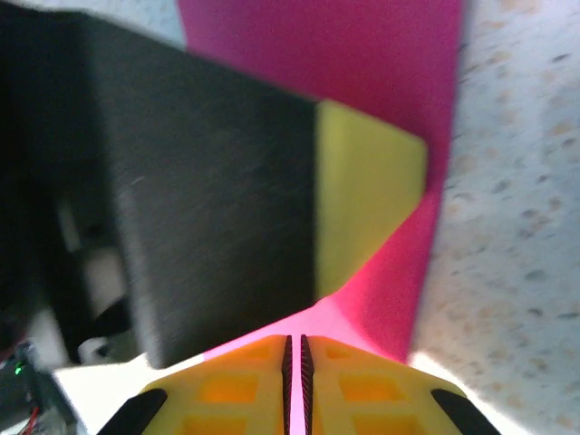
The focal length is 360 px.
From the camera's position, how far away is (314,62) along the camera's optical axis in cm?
10.1

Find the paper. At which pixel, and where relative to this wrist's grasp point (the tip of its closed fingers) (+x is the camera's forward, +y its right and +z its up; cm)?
(362,53), offset (-0.1, 1.7, 7.8)

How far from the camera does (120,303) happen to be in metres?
0.069

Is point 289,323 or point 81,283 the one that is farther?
point 289,323

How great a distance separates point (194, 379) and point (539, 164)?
8.1cm

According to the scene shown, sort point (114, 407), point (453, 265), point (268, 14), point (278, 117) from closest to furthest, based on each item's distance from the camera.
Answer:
point (278, 117), point (453, 265), point (268, 14), point (114, 407)

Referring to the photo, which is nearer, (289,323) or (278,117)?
(278,117)

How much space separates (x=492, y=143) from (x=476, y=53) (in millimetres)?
20

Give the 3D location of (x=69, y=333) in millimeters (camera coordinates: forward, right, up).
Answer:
(65, -41, -21)

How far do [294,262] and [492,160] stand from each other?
5.1 centimetres

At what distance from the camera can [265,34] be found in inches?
4.35

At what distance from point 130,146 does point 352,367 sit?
5.7 cm

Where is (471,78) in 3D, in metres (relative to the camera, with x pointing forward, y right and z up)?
(0.077, 0.039, 0.031)

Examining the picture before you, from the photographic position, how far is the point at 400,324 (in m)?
0.099

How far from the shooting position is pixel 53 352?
0.213 feet

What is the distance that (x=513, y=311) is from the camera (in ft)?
0.262

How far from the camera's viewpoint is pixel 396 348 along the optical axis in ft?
0.330

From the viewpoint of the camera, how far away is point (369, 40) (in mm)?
90
